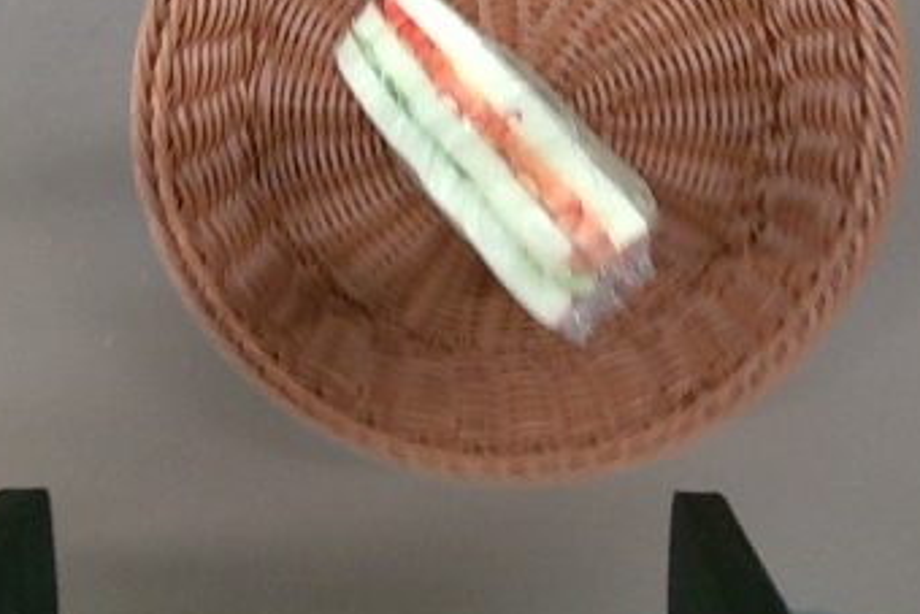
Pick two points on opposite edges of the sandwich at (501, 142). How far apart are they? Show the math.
Real size ≈ 5.5 cm
Opposite edges: (438, 206), (551, 93)
Size in the image = √((551 - 438)² + (206 - 93)²) = 160 px
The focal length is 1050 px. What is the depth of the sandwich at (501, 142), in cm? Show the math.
Depth = focal length · real size / size in the image = 1050 · 5.5 / 160 = 36.1 cm
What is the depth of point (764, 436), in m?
0.486
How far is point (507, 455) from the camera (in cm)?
43.3
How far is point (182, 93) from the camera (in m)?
0.404
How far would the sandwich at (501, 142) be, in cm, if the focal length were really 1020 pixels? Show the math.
Depth = focal length · real size / size in the image = 1020 · 5.5 / 160 = 35.1 cm
